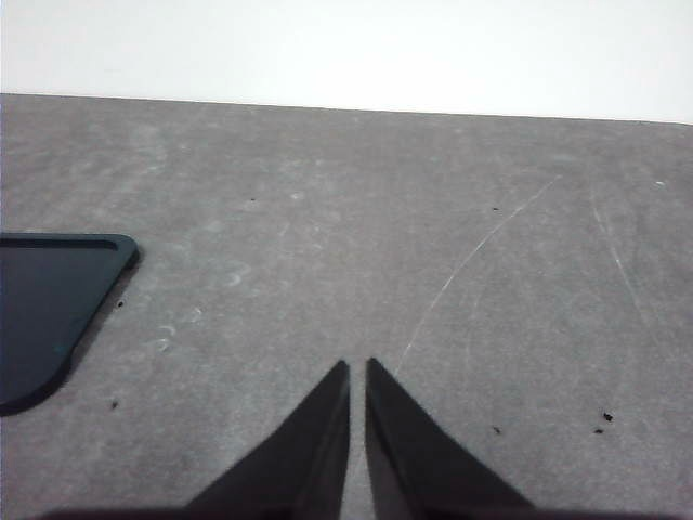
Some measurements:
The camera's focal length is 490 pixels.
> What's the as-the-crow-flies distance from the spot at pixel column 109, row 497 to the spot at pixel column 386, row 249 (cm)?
25.0
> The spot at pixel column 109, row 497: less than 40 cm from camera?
yep
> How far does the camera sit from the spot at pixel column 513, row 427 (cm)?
25.5
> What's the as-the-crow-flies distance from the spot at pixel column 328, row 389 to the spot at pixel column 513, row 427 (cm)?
18.5
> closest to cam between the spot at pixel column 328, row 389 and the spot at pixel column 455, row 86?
spot at pixel column 328, row 389
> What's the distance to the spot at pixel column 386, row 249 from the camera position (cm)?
39.4
